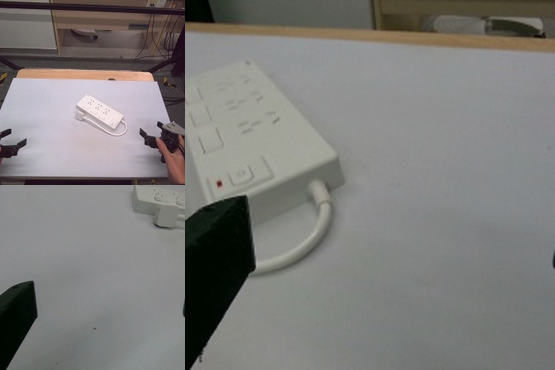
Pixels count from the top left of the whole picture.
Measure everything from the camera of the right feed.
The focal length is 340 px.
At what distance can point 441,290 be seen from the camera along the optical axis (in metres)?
0.169

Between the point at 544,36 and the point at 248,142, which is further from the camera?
the point at 544,36

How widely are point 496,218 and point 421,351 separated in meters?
0.091

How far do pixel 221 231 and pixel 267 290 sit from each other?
0.367ft

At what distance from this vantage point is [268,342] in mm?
159

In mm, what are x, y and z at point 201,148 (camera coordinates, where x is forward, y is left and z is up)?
(242, 121, 26)

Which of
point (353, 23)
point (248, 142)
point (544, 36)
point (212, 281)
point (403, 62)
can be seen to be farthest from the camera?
point (544, 36)

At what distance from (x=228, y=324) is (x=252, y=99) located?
0.190 m

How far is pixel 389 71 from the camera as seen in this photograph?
1.170 feet

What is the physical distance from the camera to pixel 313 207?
221 millimetres

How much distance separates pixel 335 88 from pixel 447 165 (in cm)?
16.1

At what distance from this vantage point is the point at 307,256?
19.3cm

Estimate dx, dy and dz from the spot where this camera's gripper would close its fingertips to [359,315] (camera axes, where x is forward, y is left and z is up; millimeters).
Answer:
(52, 15, -57)

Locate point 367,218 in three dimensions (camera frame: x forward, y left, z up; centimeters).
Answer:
(21.0, 0.1, -2.1)

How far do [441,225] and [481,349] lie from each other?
0.234 feet

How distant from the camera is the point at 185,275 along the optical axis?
6.6cm

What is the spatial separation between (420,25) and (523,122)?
6.096 ft

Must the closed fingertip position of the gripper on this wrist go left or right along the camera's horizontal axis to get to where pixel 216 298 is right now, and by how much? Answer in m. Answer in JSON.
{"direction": "left", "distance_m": 0.045}

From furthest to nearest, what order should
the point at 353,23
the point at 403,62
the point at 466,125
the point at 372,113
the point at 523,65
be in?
the point at 353,23 > the point at 403,62 > the point at 523,65 > the point at 372,113 > the point at 466,125

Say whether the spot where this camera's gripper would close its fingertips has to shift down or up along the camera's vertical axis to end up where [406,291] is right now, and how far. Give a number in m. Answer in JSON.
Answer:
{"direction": "down", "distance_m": 0.048}

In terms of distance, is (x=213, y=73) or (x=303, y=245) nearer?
(x=303, y=245)

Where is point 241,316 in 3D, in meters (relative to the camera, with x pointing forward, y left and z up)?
(0.170, 0.065, -0.067)

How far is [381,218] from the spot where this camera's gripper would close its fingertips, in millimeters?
97

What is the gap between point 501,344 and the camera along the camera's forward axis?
14.7cm

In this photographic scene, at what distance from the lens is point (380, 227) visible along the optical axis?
203mm

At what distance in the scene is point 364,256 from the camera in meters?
0.189

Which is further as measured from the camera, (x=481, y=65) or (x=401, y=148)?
(x=481, y=65)
